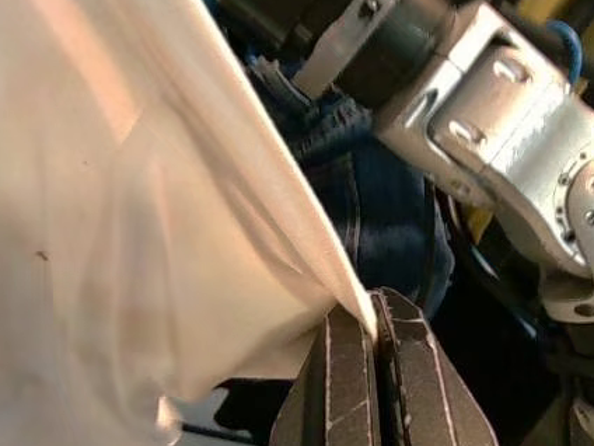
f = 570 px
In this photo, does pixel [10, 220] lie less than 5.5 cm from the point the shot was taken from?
No

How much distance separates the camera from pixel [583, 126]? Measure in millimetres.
Maybe 182 mm.

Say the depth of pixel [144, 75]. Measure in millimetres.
Somewhere near 92 mm.

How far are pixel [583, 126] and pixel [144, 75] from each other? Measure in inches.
It comes to 5.8 in.

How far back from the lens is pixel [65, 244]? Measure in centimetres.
It's 11.2 cm away.

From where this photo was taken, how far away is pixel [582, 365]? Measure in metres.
Maybe 0.213 m.

